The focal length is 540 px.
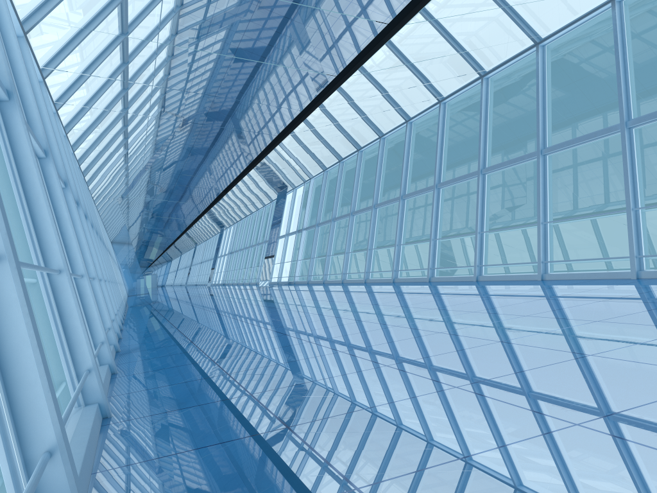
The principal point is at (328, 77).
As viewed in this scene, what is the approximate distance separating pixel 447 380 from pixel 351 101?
25.2 feet

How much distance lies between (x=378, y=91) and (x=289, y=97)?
6.45 ft

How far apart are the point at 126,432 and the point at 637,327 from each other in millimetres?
3700

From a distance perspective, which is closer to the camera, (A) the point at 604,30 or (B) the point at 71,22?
(B) the point at 71,22

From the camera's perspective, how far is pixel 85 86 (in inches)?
394

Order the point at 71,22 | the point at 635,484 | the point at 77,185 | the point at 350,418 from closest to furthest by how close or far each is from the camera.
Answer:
1. the point at 635,484
2. the point at 350,418
3. the point at 71,22
4. the point at 77,185

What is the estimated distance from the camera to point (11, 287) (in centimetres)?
194

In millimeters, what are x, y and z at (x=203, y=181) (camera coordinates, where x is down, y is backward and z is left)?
(3427, -17873, 4106)

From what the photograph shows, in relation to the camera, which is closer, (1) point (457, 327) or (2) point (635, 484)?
(2) point (635, 484)

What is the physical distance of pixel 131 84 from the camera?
9.73 m

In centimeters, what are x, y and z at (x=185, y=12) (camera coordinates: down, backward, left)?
(-84, -706, 186)

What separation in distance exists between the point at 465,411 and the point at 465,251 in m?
38.3

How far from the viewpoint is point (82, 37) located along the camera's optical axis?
26.2ft

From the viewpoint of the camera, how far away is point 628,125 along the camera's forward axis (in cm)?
856

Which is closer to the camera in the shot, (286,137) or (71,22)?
(71,22)

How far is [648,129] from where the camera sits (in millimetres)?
50643

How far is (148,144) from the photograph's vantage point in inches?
539

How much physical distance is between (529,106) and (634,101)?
11576mm

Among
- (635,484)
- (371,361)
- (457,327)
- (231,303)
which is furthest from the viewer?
(231,303)

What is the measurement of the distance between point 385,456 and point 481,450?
383 millimetres

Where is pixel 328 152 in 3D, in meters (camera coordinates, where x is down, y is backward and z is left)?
(2.47, -17.83, -0.01)

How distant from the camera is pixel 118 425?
3270mm

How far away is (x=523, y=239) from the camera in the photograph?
41.9 meters
